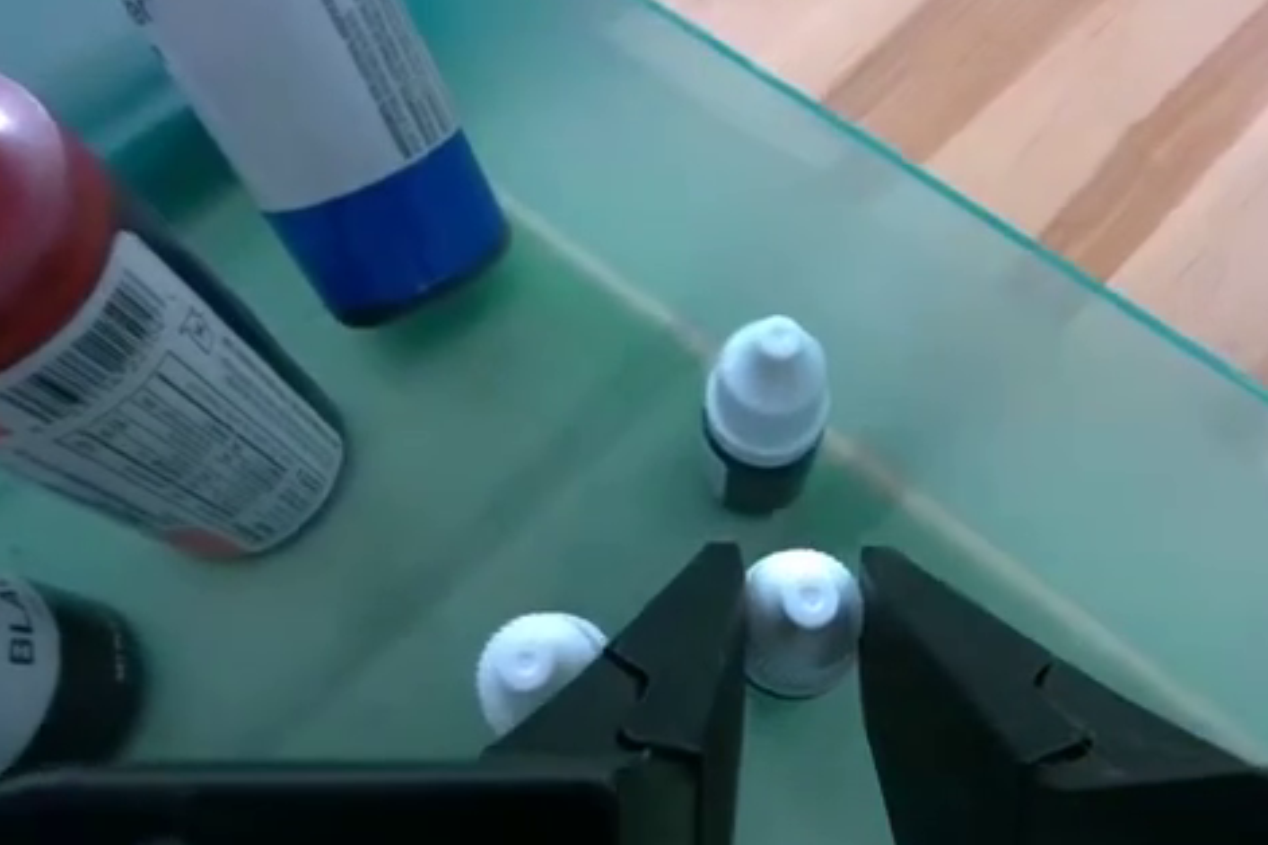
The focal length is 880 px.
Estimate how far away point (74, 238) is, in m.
0.09
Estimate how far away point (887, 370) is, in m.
0.16
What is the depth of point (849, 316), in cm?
16.8
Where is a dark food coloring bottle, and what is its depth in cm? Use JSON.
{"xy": [768, 396], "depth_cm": 11.6}
